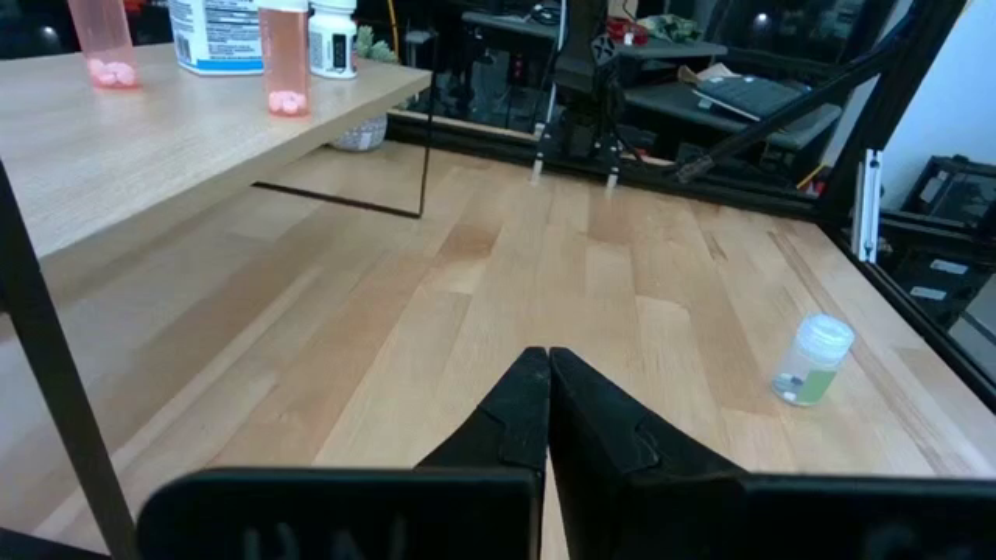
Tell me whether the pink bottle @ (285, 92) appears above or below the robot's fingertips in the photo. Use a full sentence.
In the photo, the pink bottle @ (285, 92) is above the robot's fingertips.
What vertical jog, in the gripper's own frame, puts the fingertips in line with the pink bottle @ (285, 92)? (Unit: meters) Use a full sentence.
The up/down move of the end effector in its own frame that lines it up with the pink bottle @ (285, 92) is 0.061 m up.
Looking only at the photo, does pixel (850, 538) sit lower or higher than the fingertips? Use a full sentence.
Pixel (850, 538) is lower in the photo.
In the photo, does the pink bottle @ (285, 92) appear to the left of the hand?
Yes
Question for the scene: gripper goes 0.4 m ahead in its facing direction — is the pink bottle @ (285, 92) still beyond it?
No
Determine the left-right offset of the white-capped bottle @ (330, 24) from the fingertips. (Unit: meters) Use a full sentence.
I need to move sideways to line up with the white-capped bottle @ (330, 24), and the move is 0.143 m to the left.
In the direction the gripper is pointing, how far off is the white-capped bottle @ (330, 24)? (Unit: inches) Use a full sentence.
The forward distance from the fingertips along the approach axis to the white-capped bottle @ (330, 24) is 13.1 in.
